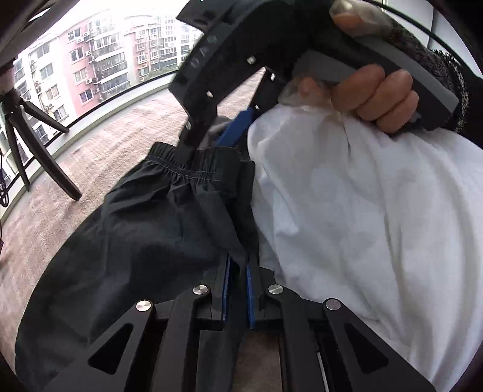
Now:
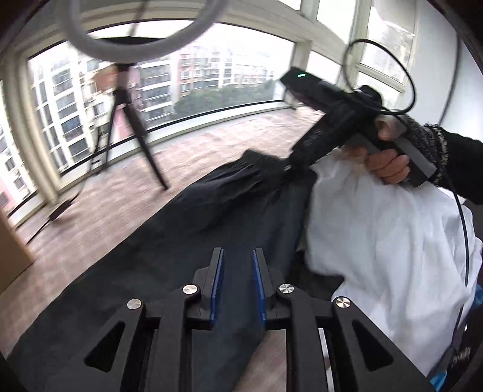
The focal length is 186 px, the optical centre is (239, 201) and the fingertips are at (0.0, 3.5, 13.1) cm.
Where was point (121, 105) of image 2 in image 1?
[11, 113]
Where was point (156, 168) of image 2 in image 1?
[64, 177]
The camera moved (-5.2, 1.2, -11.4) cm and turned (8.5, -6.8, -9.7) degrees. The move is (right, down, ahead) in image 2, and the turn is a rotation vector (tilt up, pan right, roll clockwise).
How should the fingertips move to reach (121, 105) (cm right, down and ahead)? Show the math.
In image 1: (11, 113)
Lens distortion: too large to triangulate
Depth by eye ≈ 20.6 cm
Right of the camera ≈ -17.4 cm
Down from the camera ≈ -14.3 cm
Offset = (right, down, depth) − fingertips = (-17.4, -14.3, 20.6) − (0.0, 3.5, 13.1) = (-17.4, -17.8, 7.5) cm
Between the fingers? no
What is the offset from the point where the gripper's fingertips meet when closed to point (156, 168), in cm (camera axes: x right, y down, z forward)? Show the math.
In image 1: (64, 177)
Lens distortion: too large to triangulate
Depth by eye ≈ 28.3 cm
Right of the camera ≈ -13.8 cm
Down from the camera ≈ -5.6 cm
Offset = (right, down, depth) − fingertips = (-13.8, -5.6, 28.3) − (0.0, 3.5, 13.1) = (-13.8, -9.1, 15.2) cm
Between the fingers? no
